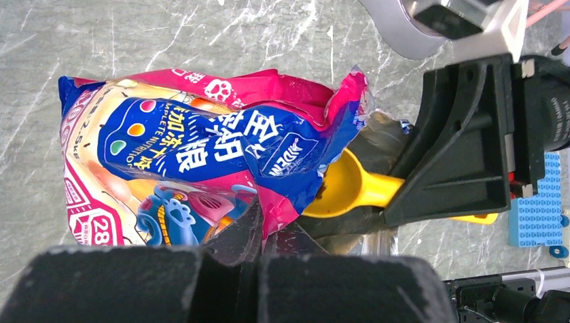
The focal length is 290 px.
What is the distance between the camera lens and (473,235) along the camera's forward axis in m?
0.55

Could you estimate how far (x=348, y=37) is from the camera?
491mm

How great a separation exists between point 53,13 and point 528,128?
19.56 inches

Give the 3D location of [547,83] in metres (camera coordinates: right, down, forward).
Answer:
(0.175, -0.052, 0.194)

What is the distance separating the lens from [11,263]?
327mm

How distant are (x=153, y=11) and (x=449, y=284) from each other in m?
0.65

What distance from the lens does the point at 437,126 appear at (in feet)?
0.75

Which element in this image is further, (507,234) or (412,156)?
(507,234)

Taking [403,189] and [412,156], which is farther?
[412,156]

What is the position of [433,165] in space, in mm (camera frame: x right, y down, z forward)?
(102, 3, 202)

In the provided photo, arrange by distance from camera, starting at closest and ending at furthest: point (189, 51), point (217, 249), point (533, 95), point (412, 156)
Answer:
1. point (217, 249)
2. point (533, 95)
3. point (412, 156)
4. point (189, 51)

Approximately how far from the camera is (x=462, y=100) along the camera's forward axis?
19.1cm

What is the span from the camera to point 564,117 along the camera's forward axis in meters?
0.19

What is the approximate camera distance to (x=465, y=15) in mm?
197

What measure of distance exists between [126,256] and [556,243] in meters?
0.83

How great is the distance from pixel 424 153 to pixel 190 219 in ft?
0.59

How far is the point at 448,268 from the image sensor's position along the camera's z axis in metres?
0.53
